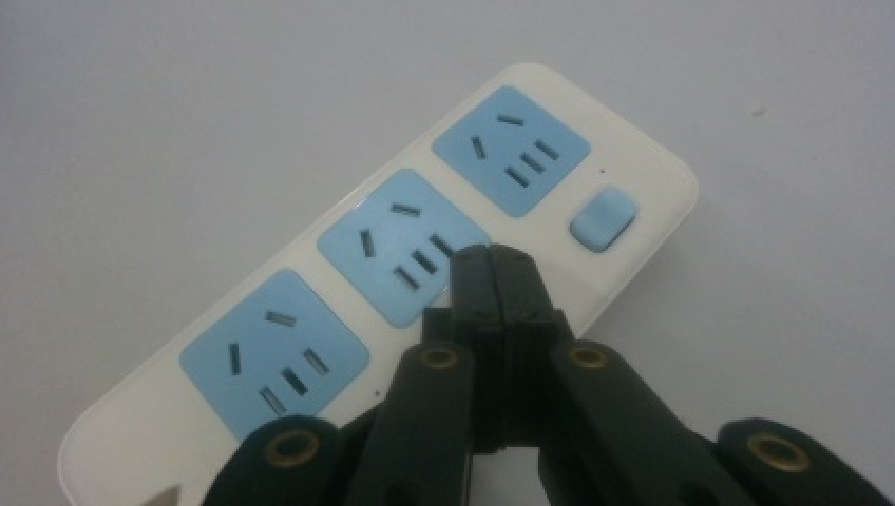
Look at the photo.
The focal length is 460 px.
Operator: Tell me how far into the scene the switch button at (602, 218) sits, measured from the camera.
Robot: The switch button at (602, 218) sits 12.2 cm from the camera.
Operator: Tell me how wide the switch button at (602, 218) is.
Robot: For the switch button at (602, 218), the width is 1.2 cm.
Operator: Give the 3D distance separating the power strip at (349, 306) and the switch button at (602, 218).
Robot: The direct distance between the power strip at (349, 306) and the switch button at (602, 218) works out to 7.0 cm.
Operator: The power strip at (349, 306) is how far from the camera?
Robot: The power strip at (349, 306) has a depth from the camera of 11.4 cm.
